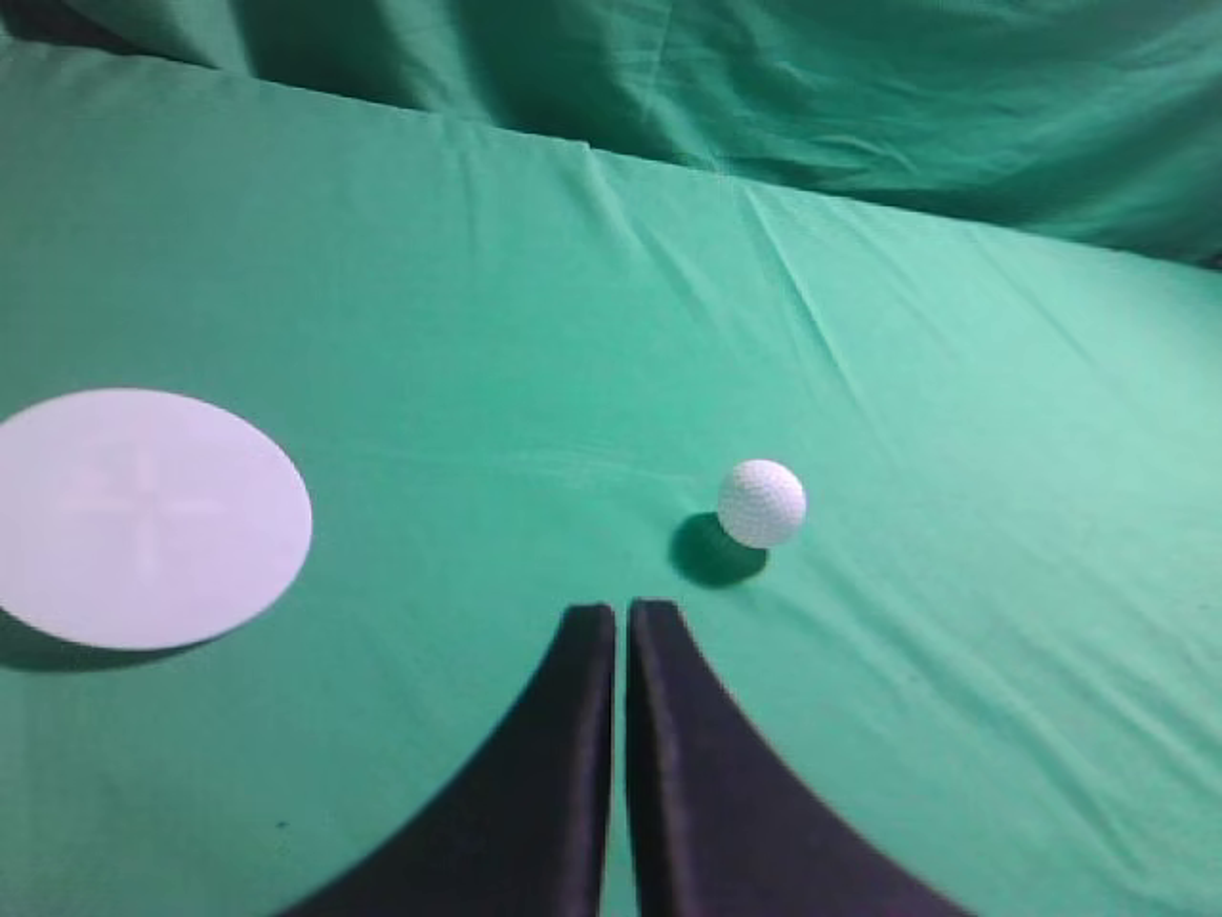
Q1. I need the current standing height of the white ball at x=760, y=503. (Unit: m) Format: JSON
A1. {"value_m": 0.039}

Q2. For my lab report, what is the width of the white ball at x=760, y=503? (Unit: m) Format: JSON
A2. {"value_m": 0.038}

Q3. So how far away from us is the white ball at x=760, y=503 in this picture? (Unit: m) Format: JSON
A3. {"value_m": 0.406}

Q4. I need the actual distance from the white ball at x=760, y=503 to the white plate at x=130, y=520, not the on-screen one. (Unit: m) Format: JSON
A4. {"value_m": 0.246}

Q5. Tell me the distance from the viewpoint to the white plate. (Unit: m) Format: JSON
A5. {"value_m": 0.340}

